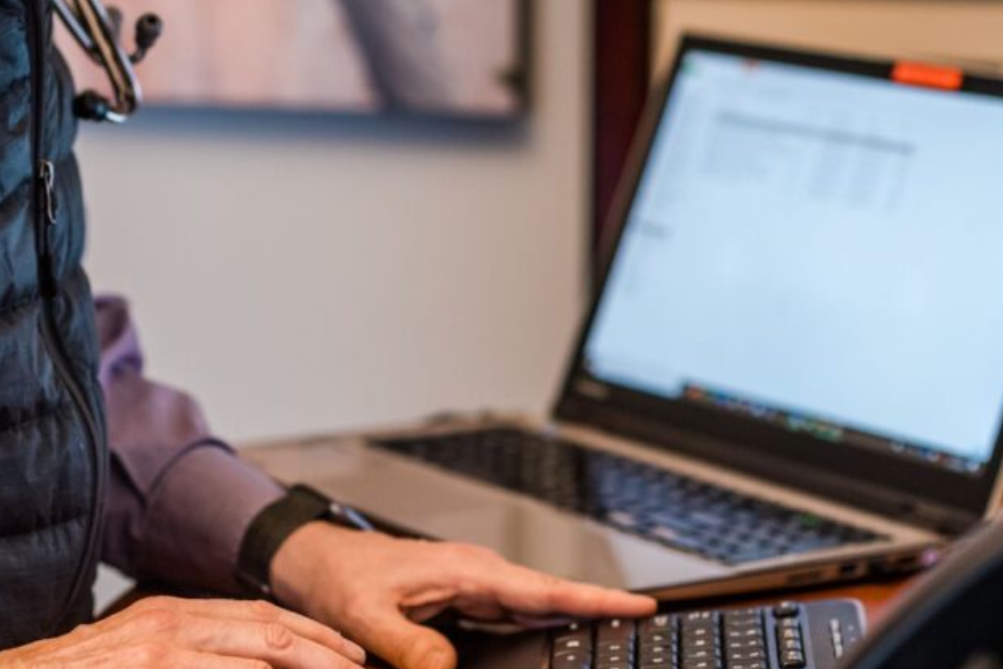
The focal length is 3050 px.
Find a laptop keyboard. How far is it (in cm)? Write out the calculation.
Pixel: (628, 492)
Opposite edges: (374, 443), (879, 537)
Size in the image = √((879 − 374)² + (537 − 443)²) = 514 px
Real size ≈ 28.3 cm
Depth = focal length × real size / size in the image = 3050 × 28.3 / 514 = 167.9 cm
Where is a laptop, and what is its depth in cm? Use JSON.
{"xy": [781, 331], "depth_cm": 177.2}
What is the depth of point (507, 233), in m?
2.237
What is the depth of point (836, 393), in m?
1.732
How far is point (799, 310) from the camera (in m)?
1.766
